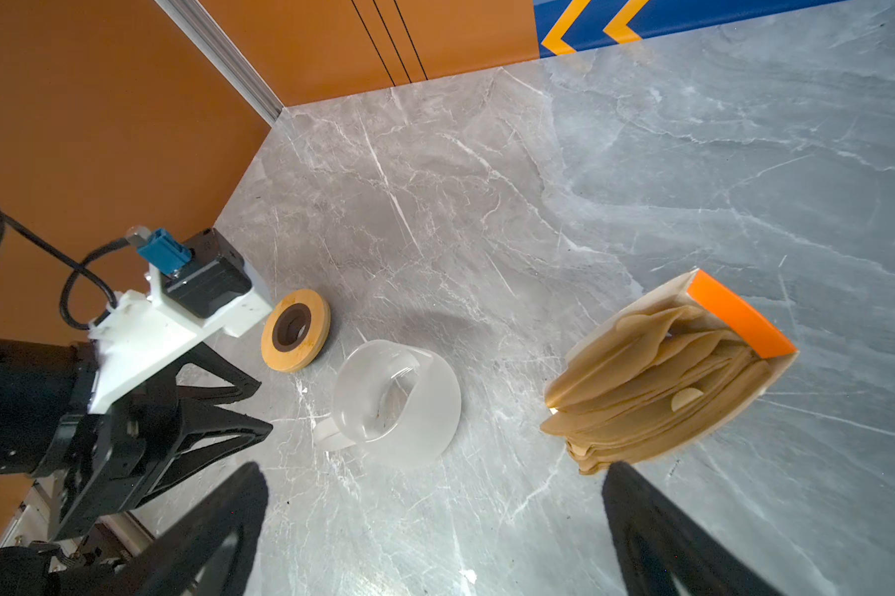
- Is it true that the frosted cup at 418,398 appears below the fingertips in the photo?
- no
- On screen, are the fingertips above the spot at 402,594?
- yes
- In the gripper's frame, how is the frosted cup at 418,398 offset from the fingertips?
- left by 1.3 centimeters, down by 10.1 centimeters, forward by 13.4 centimeters
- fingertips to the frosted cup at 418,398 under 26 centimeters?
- yes
